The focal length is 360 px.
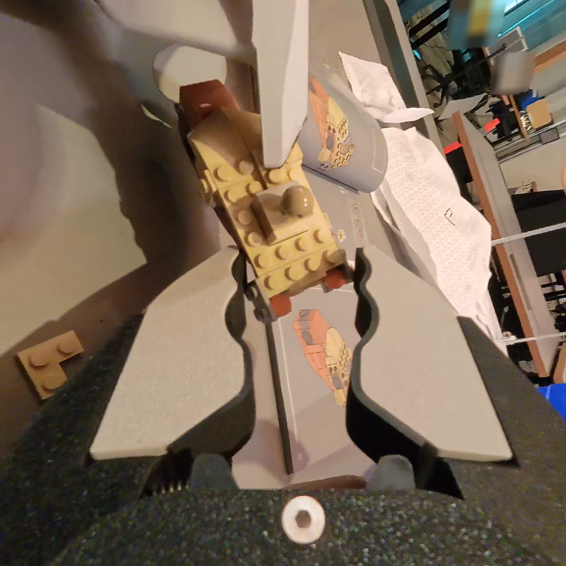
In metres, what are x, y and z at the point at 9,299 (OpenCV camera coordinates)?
(-0.084, 0.005, 0.116)

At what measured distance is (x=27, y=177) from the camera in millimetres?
129

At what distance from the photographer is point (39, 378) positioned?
114mm

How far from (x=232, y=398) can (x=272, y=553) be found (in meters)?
0.029

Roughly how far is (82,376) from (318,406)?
0.145 meters

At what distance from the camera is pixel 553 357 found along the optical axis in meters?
1.660

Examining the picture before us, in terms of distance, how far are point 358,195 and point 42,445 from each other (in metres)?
0.278

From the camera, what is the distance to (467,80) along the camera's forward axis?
3985mm

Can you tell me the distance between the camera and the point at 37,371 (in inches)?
4.49

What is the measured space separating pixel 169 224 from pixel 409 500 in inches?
5.71

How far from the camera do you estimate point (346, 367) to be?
8.94 inches

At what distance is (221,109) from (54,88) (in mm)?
71

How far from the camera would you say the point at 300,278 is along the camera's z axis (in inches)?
4.81

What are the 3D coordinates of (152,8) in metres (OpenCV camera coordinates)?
(-0.036, -0.077, 0.101)

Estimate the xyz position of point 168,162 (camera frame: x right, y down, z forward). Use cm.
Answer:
(-5.4, -5.8, 17.3)

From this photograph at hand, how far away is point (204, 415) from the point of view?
6.9 cm

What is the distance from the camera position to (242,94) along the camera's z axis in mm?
163
